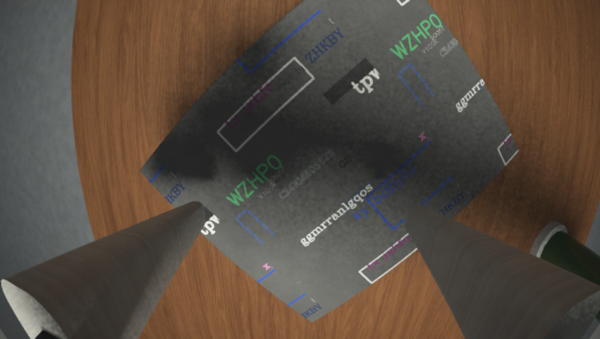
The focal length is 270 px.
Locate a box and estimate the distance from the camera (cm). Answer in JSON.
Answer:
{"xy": [334, 146], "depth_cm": 18.7}

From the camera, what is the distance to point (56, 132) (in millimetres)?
955

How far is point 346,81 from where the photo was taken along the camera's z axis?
175mm

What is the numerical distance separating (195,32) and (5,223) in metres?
2.343

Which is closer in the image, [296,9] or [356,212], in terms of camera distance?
[296,9]

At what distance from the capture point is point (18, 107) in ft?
2.973

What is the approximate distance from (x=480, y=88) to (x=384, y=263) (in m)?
0.166

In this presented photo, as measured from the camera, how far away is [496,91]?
0.256m

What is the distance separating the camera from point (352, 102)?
0.179m

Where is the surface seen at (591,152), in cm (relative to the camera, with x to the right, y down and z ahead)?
(51.9, -3.0, 27.5)

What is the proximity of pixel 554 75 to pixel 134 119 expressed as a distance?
1.829 feet

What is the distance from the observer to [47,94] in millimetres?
901

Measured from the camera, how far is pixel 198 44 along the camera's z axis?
0.803 feet

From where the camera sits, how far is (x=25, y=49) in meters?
0.821

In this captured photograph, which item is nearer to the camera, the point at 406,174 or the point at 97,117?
the point at 406,174

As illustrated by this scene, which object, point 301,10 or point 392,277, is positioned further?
point 392,277

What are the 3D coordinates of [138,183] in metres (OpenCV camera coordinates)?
(-0.195, 0.017, 0.285)

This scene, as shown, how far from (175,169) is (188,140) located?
0.026 metres
